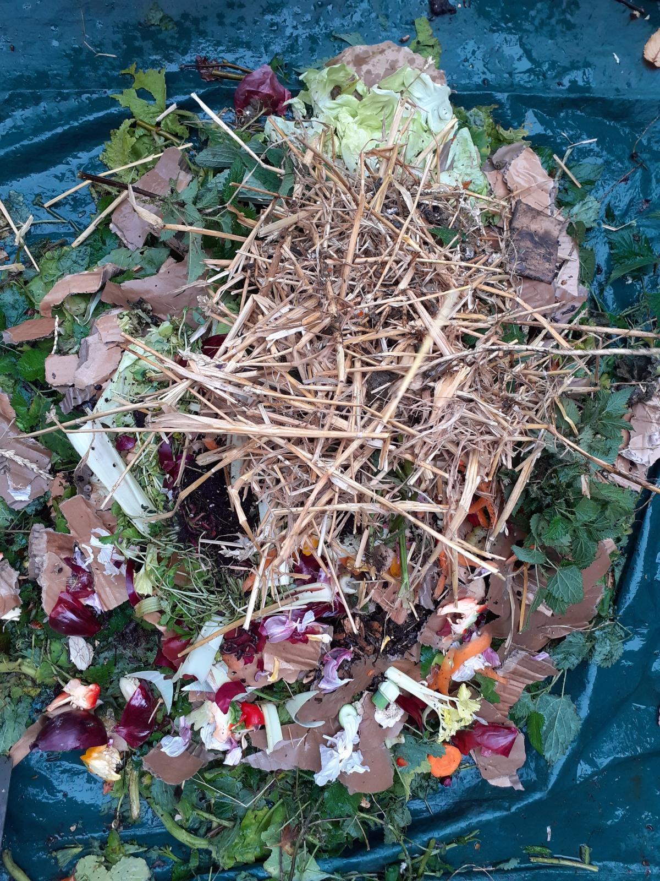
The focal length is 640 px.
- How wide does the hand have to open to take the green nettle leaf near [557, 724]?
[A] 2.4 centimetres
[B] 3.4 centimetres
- [B]
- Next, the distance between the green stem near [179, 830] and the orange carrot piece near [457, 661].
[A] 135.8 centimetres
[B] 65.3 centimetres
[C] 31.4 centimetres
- [C]
